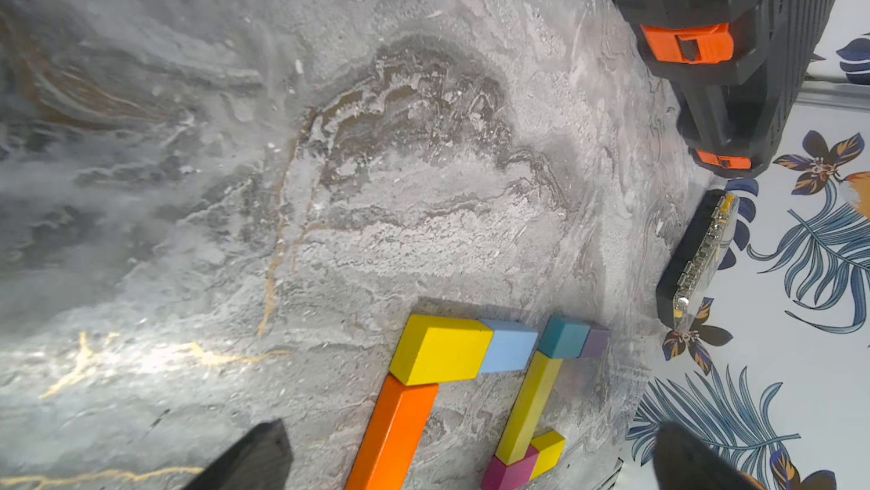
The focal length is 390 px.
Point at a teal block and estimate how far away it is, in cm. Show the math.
Pixel: (564, 336)
Edges: (555, 359), (572, 318)
Span in pixels = sqrt((572 - 555)**2 + (359 - 318)**2) = 44 px
True span ~ 3.5 cm
Depth = focal length * true span / span in pixels = 390 * 3.5 / 44 = 31.0 cm
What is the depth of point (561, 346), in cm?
32.3
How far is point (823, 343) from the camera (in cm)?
63.2
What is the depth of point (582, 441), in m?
0.510
